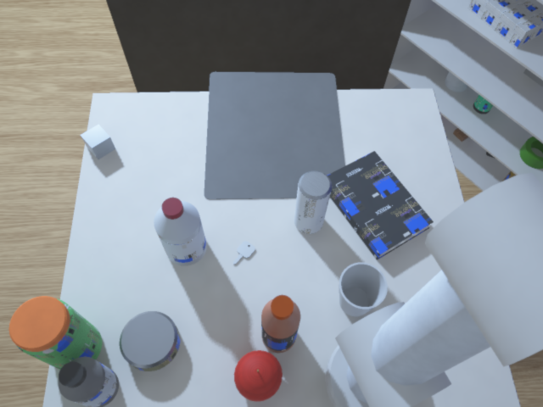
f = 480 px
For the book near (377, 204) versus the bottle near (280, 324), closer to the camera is the bottle.
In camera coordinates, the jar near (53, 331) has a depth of 25 in.
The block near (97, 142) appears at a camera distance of 35 in.
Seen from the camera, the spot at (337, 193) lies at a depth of 34 in.
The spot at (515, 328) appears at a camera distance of 13 in.
